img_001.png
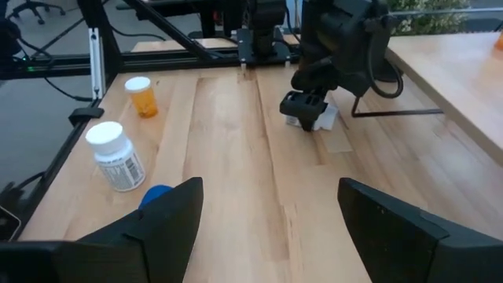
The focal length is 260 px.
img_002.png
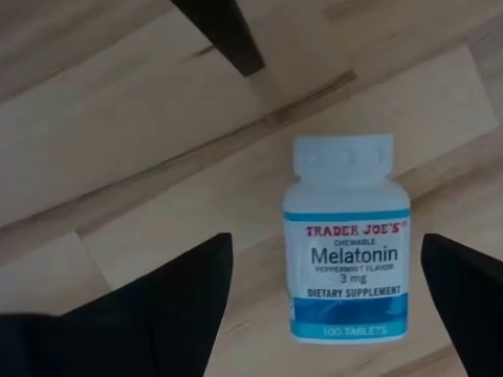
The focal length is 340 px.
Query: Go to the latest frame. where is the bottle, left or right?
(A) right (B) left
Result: (A)
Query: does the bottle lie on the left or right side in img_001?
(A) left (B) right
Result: (A)
